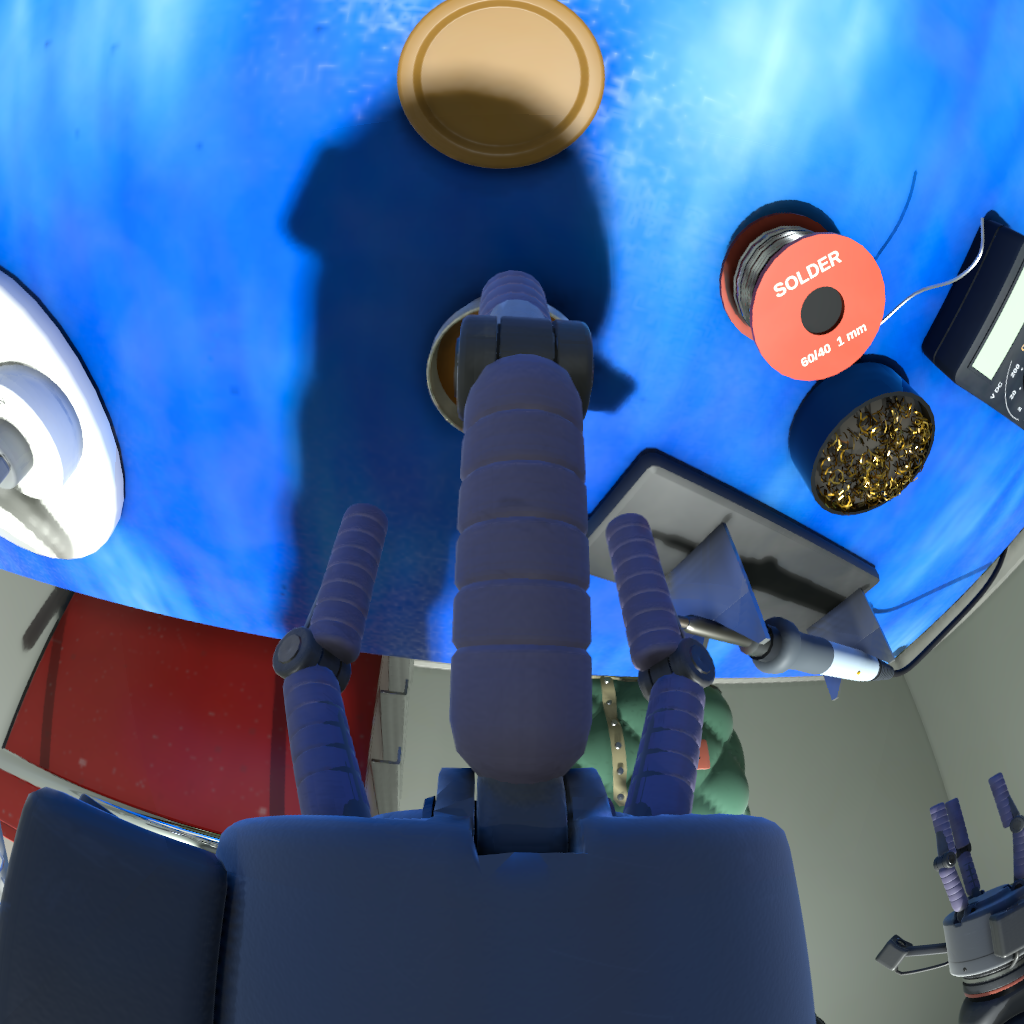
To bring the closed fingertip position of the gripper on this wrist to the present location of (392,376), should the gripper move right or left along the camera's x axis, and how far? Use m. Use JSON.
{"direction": "left", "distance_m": 0.043}

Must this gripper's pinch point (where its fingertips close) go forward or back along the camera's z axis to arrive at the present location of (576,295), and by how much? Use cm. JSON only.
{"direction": "forward", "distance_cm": 3.5}

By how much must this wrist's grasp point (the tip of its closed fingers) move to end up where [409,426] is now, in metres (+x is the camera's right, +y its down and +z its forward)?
(-0.039, -0.026, 0.072)

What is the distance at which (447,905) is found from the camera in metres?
0.030

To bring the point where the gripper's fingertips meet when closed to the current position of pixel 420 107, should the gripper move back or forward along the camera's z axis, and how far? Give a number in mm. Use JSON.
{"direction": "back", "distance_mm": 18}

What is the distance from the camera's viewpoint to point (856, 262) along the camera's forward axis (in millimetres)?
122

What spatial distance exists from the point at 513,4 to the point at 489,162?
0.171 ft

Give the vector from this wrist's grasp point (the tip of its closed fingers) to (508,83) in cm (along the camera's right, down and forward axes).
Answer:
(0.2, -11.5, -2.1)

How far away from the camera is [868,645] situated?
0.825ft

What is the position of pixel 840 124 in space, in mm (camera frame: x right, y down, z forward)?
(113, -134, 112)

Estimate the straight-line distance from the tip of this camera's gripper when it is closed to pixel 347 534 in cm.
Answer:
4.5

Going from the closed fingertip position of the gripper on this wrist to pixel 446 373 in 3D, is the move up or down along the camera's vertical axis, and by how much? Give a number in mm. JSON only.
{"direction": "up", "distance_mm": 40}

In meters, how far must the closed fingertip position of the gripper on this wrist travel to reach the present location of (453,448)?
0.086

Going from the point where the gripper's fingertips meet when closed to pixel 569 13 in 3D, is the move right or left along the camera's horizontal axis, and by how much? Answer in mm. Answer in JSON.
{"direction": "right", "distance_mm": 19}

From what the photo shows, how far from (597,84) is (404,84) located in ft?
0.182

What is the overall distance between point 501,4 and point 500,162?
52 millimetres

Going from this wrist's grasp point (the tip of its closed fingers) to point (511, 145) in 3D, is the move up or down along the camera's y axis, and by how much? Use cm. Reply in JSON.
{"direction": "up", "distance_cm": 10.0}

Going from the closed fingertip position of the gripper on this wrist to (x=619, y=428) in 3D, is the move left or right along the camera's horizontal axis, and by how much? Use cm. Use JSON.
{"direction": "right", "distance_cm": 4.7}

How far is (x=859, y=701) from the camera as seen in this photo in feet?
5.995

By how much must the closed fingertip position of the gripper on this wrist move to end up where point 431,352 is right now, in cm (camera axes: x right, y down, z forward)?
(-2.3, -4.2, 2.5)
